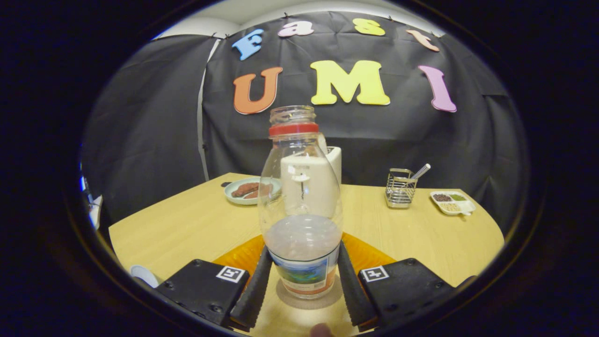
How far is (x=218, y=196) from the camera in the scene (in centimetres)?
46.2

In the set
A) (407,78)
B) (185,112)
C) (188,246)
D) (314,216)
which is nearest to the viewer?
(314,216)

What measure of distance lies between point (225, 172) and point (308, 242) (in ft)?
2.911

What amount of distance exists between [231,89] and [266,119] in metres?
0.385

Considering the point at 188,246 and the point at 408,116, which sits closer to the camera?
the point at 188,246

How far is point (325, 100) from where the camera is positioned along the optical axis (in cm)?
55.6

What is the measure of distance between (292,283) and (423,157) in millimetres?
649

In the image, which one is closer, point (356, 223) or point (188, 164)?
point (356, 223)

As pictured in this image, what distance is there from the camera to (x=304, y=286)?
0.099 metres

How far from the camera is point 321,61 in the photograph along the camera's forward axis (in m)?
0.507

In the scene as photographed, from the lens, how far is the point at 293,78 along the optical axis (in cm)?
57.8

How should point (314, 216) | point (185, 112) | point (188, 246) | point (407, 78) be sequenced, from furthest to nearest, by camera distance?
point (185, 112) → point (407, 78) → point (188, 246) → point (314, 216)

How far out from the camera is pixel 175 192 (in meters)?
0.672

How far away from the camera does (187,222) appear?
31.3 centimetres

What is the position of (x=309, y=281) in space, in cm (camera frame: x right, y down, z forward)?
(0.5, 10.0, 9.6)

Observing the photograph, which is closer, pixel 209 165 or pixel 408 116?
pixel 408 116

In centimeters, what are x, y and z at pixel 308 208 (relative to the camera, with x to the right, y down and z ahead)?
(0.3, 2.3, 8.9)

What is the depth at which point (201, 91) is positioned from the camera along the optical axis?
73.5 centimetres

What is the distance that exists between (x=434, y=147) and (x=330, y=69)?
577 millimetres

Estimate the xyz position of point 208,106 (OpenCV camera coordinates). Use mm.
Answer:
(-607, -501, 755)

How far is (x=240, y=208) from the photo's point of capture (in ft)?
1.256

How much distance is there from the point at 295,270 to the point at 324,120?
0.593m
